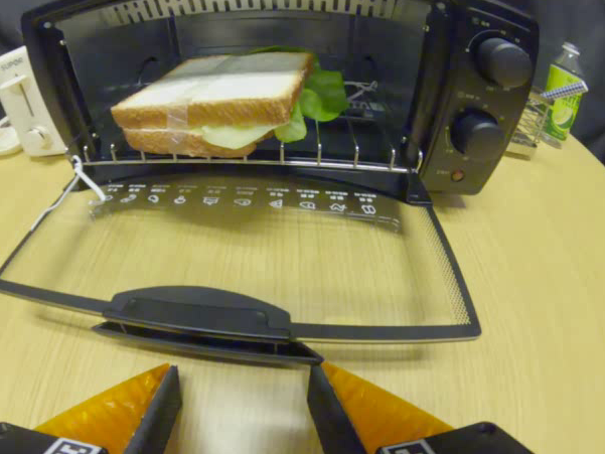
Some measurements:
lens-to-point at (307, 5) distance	15.6 cm.
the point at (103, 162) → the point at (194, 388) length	20.1 cm.
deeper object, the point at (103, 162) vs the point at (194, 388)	The point at (103, 162).
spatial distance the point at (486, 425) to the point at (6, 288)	24.9 cm.
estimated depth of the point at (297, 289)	19.1 cm.
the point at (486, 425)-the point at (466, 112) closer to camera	The point at (486, 425).
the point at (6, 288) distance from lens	13.0 cm.
